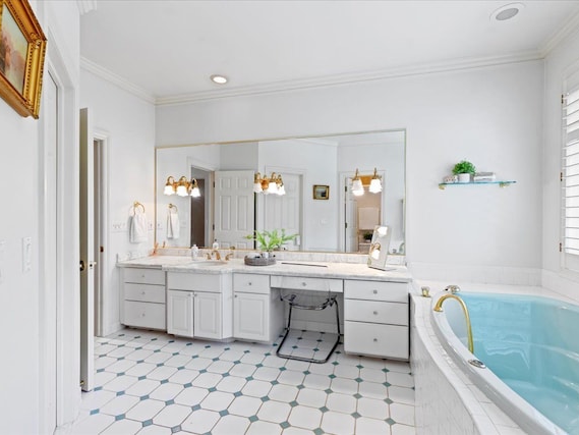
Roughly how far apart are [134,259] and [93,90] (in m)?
1.68

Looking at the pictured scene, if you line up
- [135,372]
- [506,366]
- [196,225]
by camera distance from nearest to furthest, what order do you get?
[506,366]
[135,372]
[196,225]

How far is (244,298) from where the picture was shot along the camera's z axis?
113 inches

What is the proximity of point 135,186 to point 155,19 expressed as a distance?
5.74 ft

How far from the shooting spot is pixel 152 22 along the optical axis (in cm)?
226

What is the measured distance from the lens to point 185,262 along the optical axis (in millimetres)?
3259

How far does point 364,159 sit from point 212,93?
181 cm

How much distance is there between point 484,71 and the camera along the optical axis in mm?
2724

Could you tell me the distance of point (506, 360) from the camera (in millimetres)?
2035

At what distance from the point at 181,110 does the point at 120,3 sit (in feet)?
5.20

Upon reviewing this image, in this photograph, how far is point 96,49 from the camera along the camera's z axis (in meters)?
2.63

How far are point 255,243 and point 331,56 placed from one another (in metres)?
1.96

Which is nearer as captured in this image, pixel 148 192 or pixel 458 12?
pixel 458 12

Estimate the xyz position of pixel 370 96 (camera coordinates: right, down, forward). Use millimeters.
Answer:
(791, -1176, 3037)

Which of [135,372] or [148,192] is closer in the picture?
[135,372]

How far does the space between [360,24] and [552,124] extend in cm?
171

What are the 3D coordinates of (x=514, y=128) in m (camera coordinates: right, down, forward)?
(1.92, -0.76, 2.66)

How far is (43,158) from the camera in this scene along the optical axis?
4.09 ft

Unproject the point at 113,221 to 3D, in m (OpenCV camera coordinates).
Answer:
(-1.74, 0.04, 3.11)

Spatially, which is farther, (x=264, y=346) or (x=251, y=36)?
(x=264, y=346)

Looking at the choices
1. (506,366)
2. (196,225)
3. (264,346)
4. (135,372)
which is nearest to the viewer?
(506,366)

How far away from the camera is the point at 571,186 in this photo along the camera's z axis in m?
2.18

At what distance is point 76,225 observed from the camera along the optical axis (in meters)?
1.80
